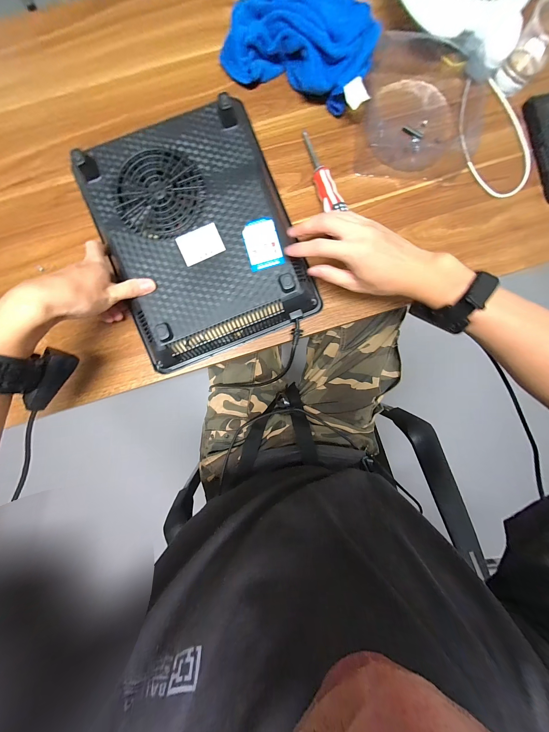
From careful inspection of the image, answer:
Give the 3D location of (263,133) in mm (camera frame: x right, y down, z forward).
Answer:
(-17, -366, 389)

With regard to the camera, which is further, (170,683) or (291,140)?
(291,140)

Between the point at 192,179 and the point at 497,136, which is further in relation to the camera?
the point at 497,136

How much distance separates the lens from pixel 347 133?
15.30 inches

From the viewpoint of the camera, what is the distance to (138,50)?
40.1 centimetres

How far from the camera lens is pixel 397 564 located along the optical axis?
23.9cm

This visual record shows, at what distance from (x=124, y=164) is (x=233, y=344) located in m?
0.280

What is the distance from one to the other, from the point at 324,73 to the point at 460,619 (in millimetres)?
644

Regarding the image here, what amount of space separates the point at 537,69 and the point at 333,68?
332 millimetres

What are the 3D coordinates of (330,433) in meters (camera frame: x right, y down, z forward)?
(0.117, 0.143, 0.520)

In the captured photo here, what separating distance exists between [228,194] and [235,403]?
1.219ft

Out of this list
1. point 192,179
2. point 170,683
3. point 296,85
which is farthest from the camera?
point 296,85

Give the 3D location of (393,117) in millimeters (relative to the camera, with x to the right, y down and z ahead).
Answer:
(188, -394, 392)

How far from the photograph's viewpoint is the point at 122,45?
1.308 feet

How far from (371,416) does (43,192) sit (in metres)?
0.698

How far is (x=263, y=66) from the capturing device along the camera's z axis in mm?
376

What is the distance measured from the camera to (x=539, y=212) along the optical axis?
40.6cm

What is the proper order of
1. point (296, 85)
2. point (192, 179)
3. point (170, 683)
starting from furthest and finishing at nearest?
point (296, 85) > point (192, 179) > point (170, 683)

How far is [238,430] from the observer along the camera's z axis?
515mm

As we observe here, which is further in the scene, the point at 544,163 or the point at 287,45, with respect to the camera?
the point at 544,163

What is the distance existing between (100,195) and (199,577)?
485 mm

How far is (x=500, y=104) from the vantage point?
0.405 meters

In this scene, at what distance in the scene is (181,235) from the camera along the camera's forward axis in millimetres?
336
